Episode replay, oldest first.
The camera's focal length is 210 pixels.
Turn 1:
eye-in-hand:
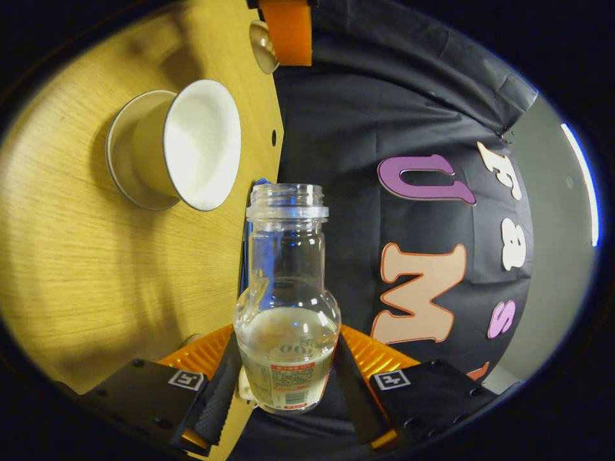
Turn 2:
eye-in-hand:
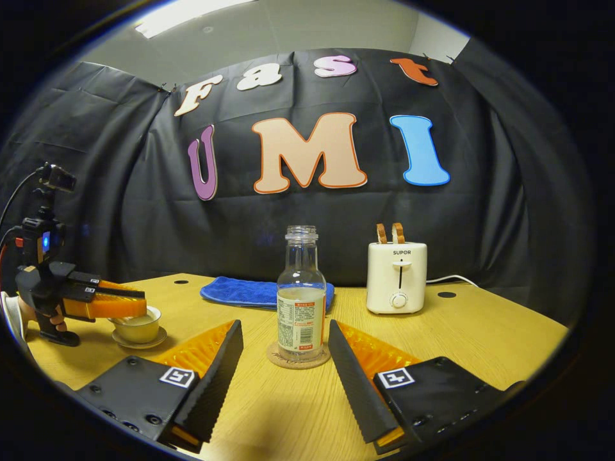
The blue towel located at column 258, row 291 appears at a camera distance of 47 centimeters.
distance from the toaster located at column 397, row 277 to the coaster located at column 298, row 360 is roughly 25 centimeters
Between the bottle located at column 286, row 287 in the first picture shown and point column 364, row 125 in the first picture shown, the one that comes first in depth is the bottle located at column 286, row 287 in the first picture shown.
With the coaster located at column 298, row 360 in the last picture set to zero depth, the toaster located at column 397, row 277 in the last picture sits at 15 centimeters.
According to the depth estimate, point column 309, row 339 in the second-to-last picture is 8 centimeters from the camera.
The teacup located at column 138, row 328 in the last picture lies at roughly 17 centimeters from the camera.
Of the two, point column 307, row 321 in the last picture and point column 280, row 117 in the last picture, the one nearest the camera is point column 307, row 321 in the last picture.
